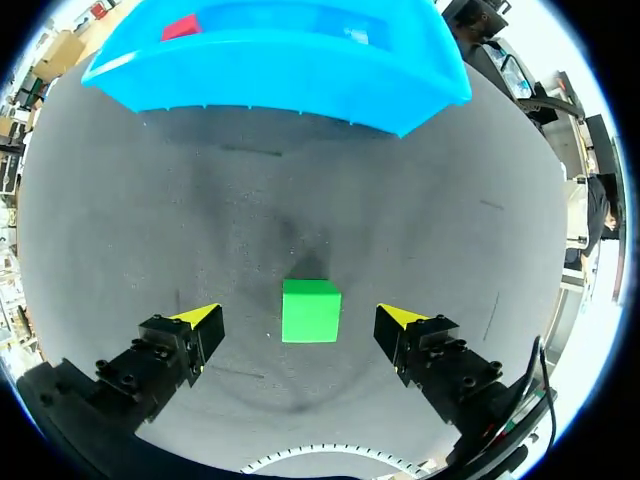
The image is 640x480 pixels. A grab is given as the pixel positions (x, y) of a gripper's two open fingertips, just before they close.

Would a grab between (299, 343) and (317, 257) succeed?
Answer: Yes

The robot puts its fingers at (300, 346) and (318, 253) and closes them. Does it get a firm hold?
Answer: Yes

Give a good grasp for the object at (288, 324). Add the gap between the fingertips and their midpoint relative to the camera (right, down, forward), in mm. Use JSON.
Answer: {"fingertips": [[265, 302], [350, 302]], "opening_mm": 50, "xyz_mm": [0, 41, 118]}

